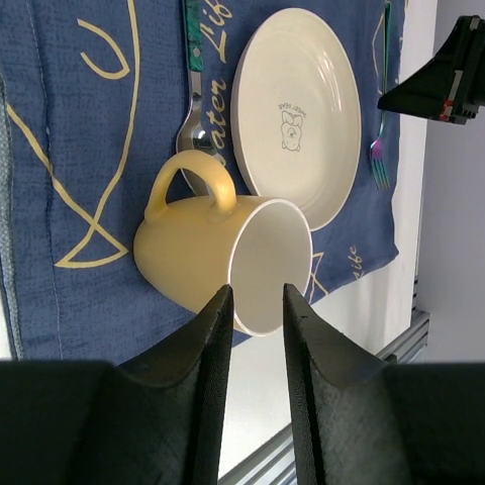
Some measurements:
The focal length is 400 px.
The forward distance from the fingertips along the gripper's pointing direction to the yellow mug is six centimetres.
The forward offset of the plate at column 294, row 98 from the gripper's fingertips along the tool axis is twenty-seven centimetres.
For the fingertips to be even with the dark blue cloth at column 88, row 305, the arm must advance four centimetres.
The sideways correction needed to align the end effector with the dark blue cloth is ten centimetres to the left.
